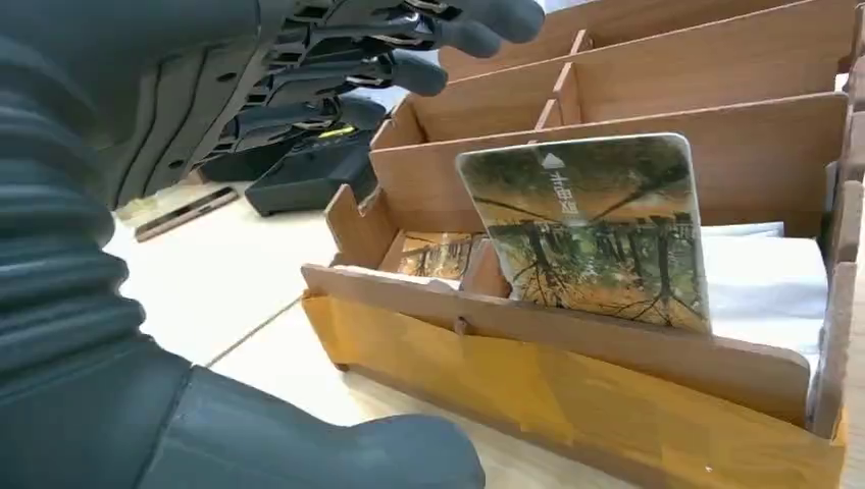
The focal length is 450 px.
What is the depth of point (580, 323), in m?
0.128
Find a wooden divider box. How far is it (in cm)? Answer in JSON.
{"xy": [571, 402], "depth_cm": 14.7}
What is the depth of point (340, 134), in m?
0.572
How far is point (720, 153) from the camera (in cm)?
15.4
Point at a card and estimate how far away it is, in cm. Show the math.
Location: (590, 229)
Edge pixels: (496, 250), (699, 230)
Apparent size = sqrt((699 - 496)**2 + (250 - 230)**2) = 204 px
Actual size ~ 5.3 cm
Depth = focal length * actual size / apparent size = 450 * 5.3 / 204 = 11.7 cm
